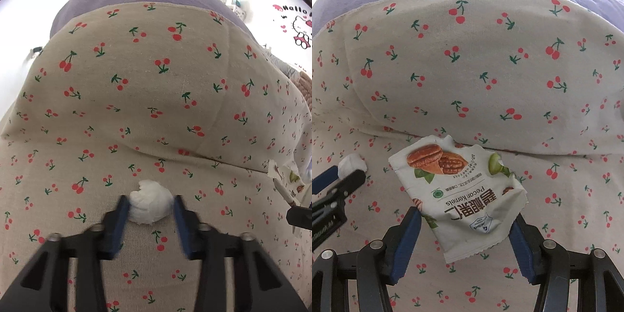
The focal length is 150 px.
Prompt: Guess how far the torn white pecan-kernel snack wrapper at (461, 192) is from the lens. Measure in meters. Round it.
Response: 0.10 metres

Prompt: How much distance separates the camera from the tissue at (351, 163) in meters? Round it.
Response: 0.17 metres

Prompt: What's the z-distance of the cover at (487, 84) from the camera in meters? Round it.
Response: 0.11 metres

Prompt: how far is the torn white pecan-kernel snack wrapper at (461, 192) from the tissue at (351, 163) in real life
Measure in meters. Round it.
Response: 0.15 metres

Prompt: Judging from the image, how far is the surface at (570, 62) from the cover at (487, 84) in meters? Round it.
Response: 0.07 metres

